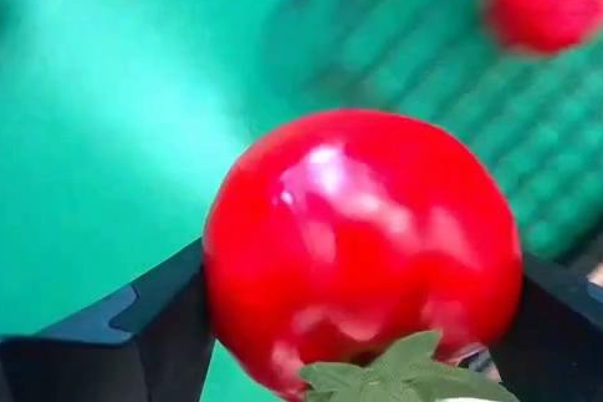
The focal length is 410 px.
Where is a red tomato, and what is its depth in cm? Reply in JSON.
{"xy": [363, 244], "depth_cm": 7.1}
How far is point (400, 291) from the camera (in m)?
0.07
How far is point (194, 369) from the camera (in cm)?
8.2
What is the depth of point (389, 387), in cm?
7.0
